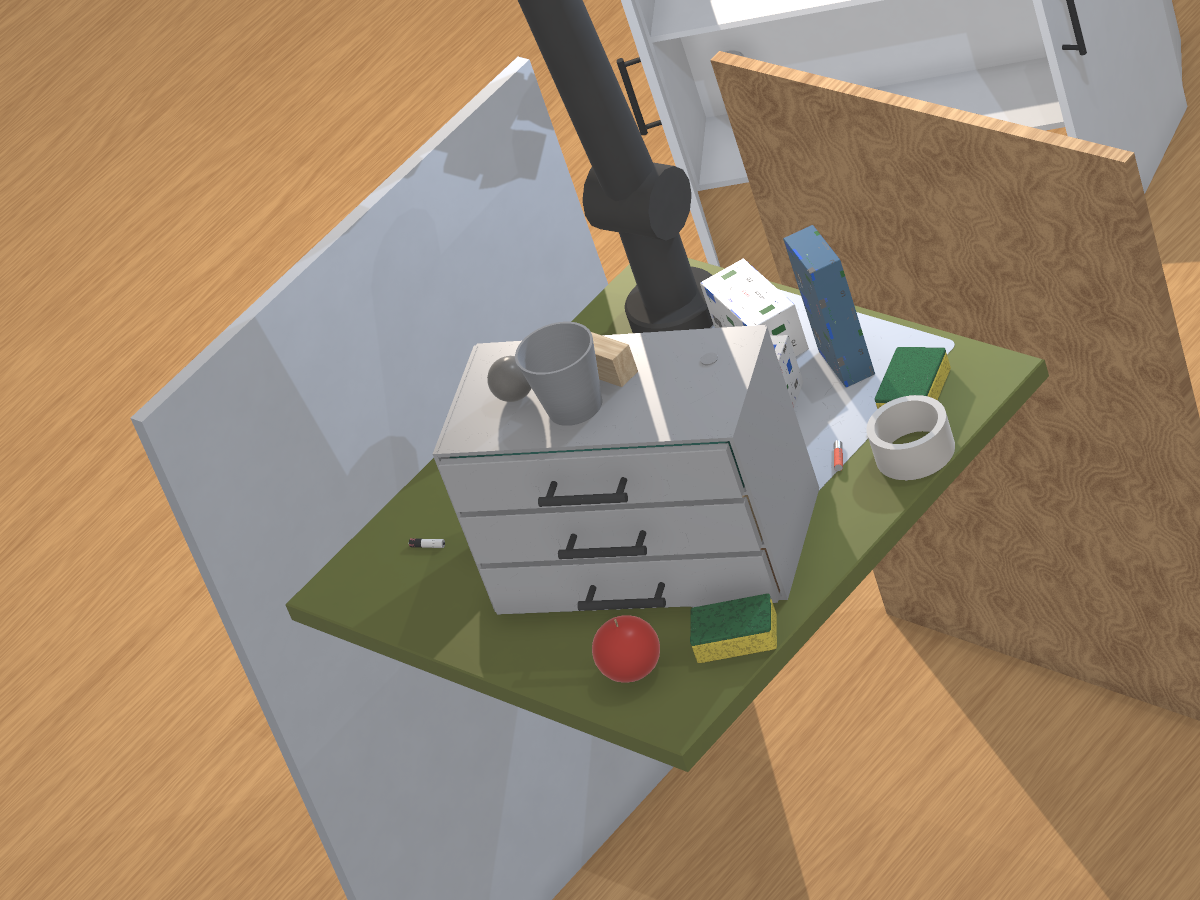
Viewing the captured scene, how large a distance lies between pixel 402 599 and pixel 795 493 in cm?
49.6

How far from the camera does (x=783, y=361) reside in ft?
16.798

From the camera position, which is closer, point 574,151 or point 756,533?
point 756,533

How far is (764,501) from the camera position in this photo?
190.24 inches

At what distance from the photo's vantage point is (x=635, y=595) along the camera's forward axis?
4928 millimetres

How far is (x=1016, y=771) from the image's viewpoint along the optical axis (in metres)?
5.797

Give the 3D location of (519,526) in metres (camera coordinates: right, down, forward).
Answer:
(-0.092, 0.087, 4.895)

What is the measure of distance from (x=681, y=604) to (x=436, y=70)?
273.2cm

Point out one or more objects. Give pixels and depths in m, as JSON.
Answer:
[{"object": "box", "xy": [829, 306], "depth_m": 5.078}, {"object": "ball", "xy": [507, 380], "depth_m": 4.862}]

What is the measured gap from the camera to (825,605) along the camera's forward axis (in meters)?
4.882

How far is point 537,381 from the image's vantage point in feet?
15.710

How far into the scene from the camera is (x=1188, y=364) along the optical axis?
20.798 ft

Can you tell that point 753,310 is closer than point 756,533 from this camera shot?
No

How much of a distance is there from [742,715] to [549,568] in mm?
1154

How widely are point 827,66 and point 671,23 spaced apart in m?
0.346

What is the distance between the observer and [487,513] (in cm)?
490.1

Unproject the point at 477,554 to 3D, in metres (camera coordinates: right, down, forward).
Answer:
(-0.141, 0.120, 4.942)

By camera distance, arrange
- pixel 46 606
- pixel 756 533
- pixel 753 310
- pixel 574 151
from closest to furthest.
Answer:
pixel 756 533, pixel 753 310, pixel 46 606, pixel 574 151
